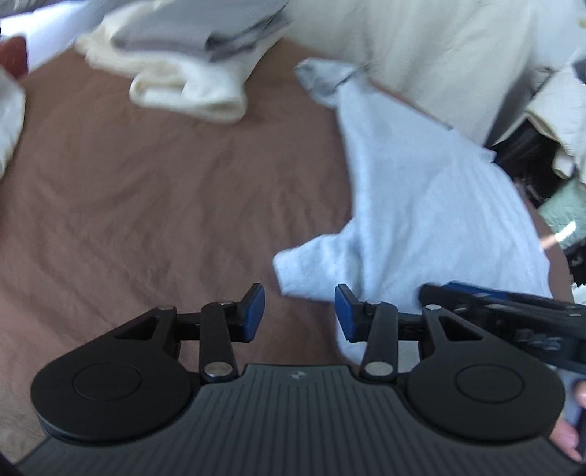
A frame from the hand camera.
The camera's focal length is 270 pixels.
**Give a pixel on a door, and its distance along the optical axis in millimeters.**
I'd need a view that shows the door, and this one doesn't.

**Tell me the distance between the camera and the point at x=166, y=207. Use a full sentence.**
The depth of the point at x=166, y=207 is 223 mm.

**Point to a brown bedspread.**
x=147, y=190

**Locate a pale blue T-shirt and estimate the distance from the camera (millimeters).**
x=421, y=205, 336 mm

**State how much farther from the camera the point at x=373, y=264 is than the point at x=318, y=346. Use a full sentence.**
The depth offset of the point at x=373, y=264 relative to the point at x=318, y=346 is 36 mm.

